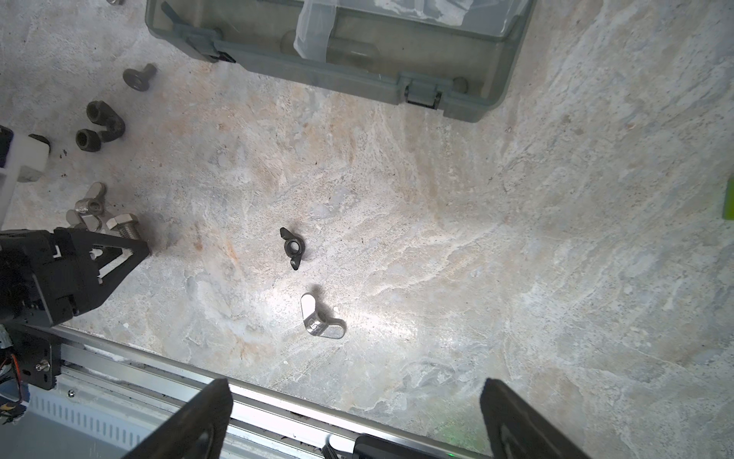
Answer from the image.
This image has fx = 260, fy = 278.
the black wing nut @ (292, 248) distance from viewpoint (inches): 10
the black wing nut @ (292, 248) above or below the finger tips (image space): above
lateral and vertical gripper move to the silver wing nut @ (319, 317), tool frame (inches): 1 left, 3 down
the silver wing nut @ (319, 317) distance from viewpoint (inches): 10
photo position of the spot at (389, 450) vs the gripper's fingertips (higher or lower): lower
